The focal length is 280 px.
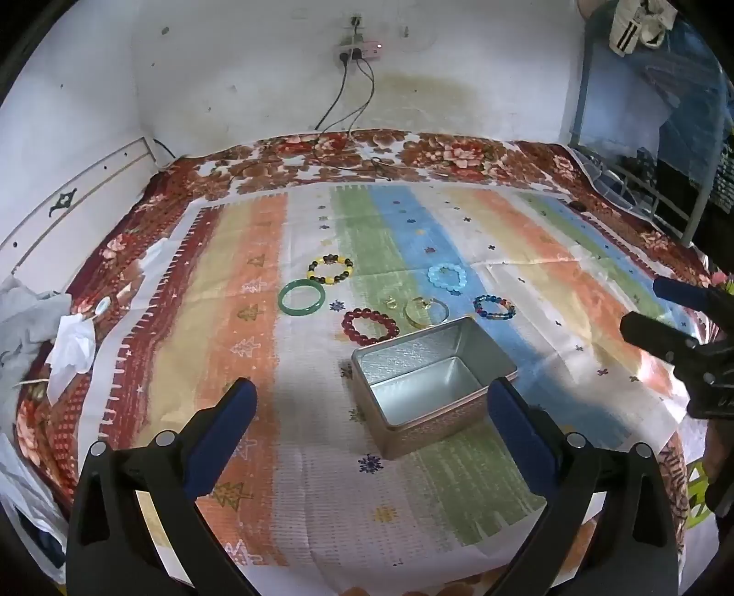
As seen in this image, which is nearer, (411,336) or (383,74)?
(411,336)

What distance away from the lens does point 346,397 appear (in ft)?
1.00

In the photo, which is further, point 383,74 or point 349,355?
point 383,74

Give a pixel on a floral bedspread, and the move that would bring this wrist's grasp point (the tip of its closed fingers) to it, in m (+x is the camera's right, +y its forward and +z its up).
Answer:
(321,151), offset (-0.194, 0.835, 0.616)

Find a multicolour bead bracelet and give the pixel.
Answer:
[494, 307]

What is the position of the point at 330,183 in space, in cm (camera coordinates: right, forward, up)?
(-12.5, 78.6, 35.9)

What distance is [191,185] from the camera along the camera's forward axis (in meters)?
0.78

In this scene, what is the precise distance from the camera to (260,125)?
0.96 metres

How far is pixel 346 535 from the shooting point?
178 mm

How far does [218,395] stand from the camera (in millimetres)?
283

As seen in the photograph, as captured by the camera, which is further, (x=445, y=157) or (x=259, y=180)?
(x=445, y=157)

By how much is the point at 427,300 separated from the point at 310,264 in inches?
8.37

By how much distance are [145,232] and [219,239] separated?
293 mm

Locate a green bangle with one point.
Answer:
(302, 298)

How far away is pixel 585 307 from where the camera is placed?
42.8 centimetres

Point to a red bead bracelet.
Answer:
(370, 326)

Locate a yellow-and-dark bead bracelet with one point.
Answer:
(330, 269)

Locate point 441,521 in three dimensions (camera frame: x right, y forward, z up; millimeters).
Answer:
(60, 185, -190)

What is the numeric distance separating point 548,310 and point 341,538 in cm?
44.7

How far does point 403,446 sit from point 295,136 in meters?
1.19

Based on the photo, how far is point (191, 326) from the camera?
36.8cm

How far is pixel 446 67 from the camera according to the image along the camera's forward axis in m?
0.87

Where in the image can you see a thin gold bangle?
(425, 312)
